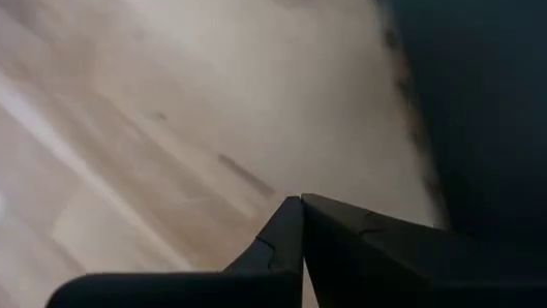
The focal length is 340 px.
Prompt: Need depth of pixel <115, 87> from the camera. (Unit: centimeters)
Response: About 15.1 centimeters.

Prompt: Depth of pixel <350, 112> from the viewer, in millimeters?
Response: Approximately 123 millimeters.

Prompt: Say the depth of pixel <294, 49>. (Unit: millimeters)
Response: Its depth is about 125 millimeters.

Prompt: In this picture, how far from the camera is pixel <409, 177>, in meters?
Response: It's 0.121 meters away.

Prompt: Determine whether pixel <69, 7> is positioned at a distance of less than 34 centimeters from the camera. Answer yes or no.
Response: Yes

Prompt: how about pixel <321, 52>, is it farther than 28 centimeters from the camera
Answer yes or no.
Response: No

